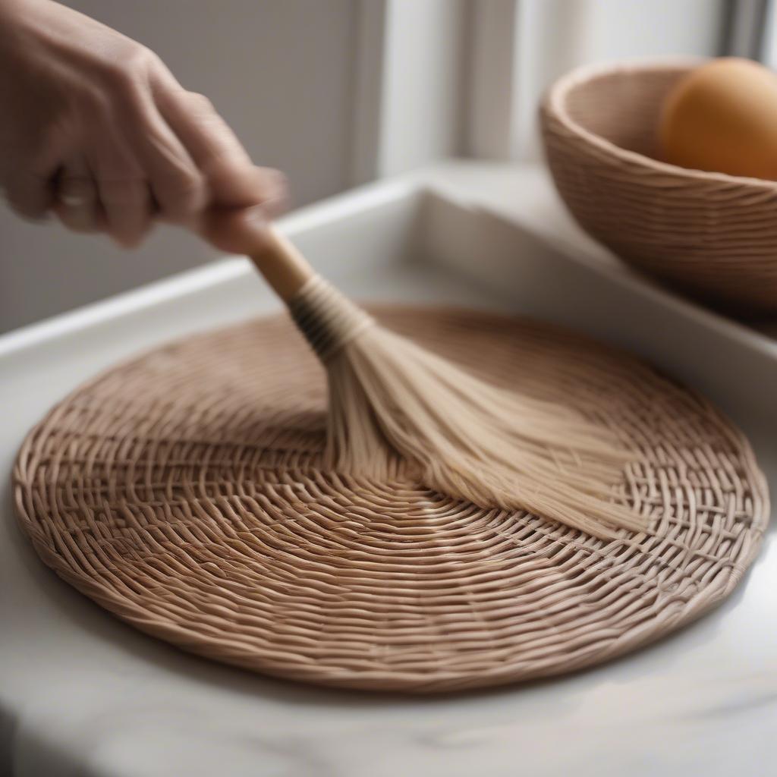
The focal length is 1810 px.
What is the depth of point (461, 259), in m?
1.08
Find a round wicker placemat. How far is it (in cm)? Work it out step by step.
Location: (362, 552)
Edge pixels: (20, 492), (759, 536)
Apparent size = sqrt((759 - 20)^2 + (536 - 492)^2) = 740 px
True size: about 32.3 cm
Depth = focal length * true size / apparent size = 1810 * 32.3 / 740 = 79.0 cm
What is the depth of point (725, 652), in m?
0.74
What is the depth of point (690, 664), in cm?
72.9
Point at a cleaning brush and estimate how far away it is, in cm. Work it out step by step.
Location: (447, 415)
Edge pixels: (251, 256), (643, 530)
Apparent size = sqrt((643 - 251)^2 + (530 - 256)^2) = 478 px
True size: about 22.4 cm
Depth = focal length * true size / apparent size = 1810 * 22.4 / 478 = 84.8 cm
